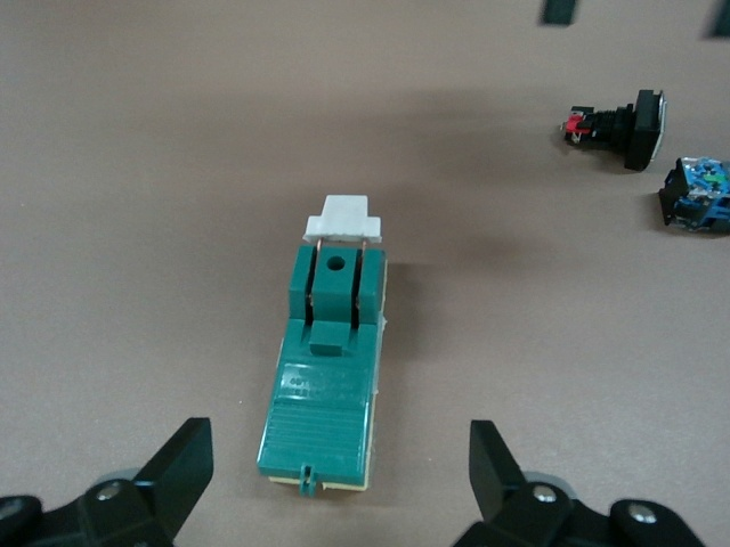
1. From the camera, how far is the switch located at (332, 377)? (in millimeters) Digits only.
194
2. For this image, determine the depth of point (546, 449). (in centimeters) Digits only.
20.2
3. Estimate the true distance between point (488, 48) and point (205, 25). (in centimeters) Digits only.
29.0
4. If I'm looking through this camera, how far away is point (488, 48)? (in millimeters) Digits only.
414
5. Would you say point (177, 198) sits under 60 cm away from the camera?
Yes.
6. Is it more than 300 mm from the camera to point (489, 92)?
Yes.
